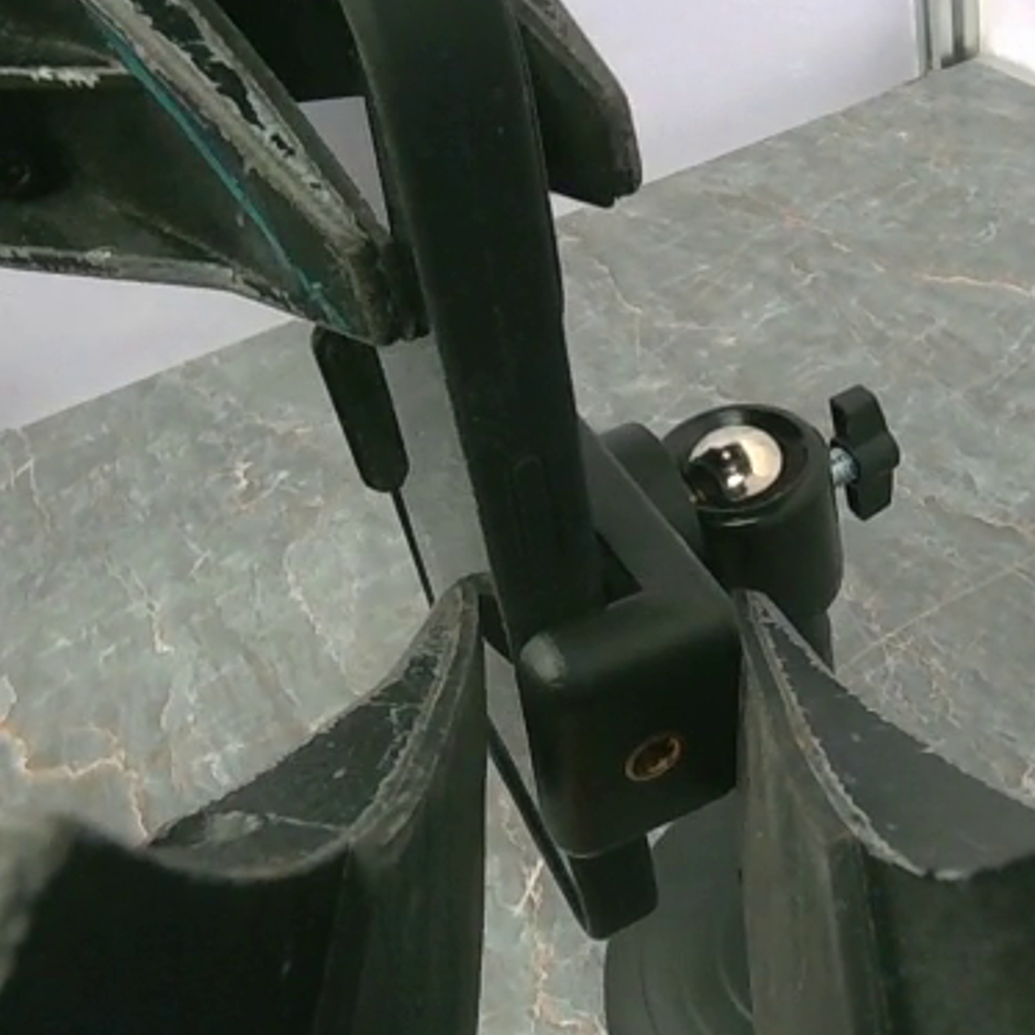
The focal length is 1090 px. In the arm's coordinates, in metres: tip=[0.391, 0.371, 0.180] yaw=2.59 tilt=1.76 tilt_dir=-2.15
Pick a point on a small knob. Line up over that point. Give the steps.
Small knob: pixel (867, 452)
Spot straight below the gripper: (623, 620)
Error right in the image ≈ 0.045 m
Error up in the image ≈ 0.087 m
Image right, in the arm's axes = (cos(yaw), sin(yaw)) = (cos(2.59), sin(2.59)) = (-0.852, 0.524)
Image up, in the arm's axes = (-sin(yaw), cos(yaw)) = (-0.524, -0.852)
Move = error right × image right + error up × image up = 0.045 × (-0.852, 0.524) + 0.087 × (-0.524, -0.852) = (-0.084, -0.051) m
New position = tip + move = (0.391, 0.371) + (-0.084, -0.051) = (0.307, 0.320) m
Length of the move = √((-0.084)² + (-0.051)²) = 0.098 m
Lined up already (within 0.02 m)? 0.098 ≥ 0.02, so no
